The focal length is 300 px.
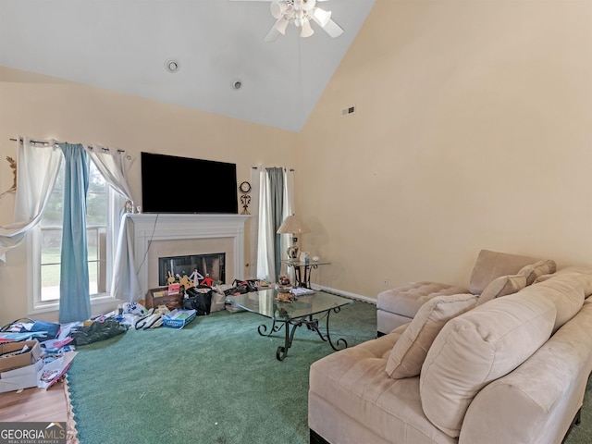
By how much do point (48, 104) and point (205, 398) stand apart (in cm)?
372

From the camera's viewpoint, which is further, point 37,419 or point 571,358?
point 37,419

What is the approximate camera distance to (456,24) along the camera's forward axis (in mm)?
3553

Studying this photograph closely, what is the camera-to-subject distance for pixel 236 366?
2.55 metres

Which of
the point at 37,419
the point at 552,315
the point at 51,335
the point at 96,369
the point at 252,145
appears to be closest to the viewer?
the point at 552,315

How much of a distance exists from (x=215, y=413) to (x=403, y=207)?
3277mm

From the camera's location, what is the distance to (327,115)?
5.14 m

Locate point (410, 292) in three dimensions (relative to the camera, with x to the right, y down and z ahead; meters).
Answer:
(1.17, 0.72, 3.05)

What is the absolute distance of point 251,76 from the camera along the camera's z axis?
4516 mm

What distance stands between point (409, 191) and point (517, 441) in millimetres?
3368

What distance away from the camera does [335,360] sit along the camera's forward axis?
5.34 ft

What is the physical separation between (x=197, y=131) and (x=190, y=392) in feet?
11.9

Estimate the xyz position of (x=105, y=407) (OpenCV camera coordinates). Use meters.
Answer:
(-1.29, 1.26, 2.03)

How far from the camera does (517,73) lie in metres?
3.12

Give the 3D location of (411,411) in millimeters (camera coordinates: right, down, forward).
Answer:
(483, 793, 1249)

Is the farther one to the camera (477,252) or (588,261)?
(477,252)

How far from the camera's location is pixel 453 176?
3621 millimetres

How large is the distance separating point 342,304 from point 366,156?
254cm

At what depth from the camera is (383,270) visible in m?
4.34

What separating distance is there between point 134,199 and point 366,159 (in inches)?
133

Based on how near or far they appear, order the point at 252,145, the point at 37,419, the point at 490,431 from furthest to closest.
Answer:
the point at 252,145, the point at 37,419, the point at 490,431

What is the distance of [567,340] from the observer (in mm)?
1281

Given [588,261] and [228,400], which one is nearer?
[228,400]
